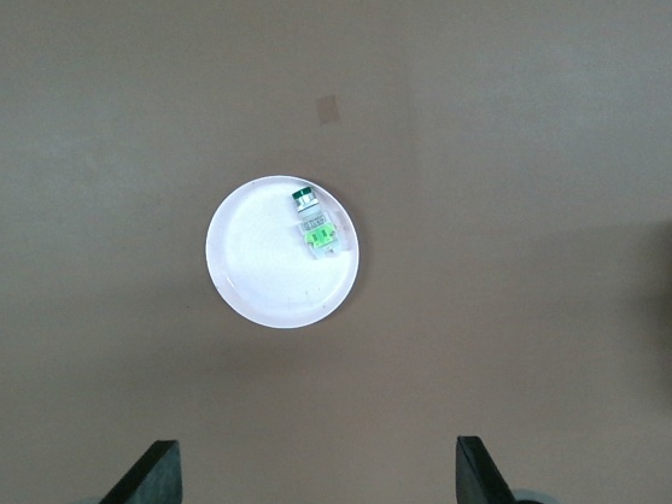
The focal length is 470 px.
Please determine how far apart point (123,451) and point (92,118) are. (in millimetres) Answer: 438 millimeters.
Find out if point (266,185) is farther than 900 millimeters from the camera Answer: No.
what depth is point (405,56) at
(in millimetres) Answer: 536 millimeters.
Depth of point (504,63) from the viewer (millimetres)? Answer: 528 millimeters.
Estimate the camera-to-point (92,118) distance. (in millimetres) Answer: 575 millimeters.
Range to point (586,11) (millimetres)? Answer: 514 millimeters.
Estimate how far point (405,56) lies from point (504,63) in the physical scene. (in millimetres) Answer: 112 millimeters.
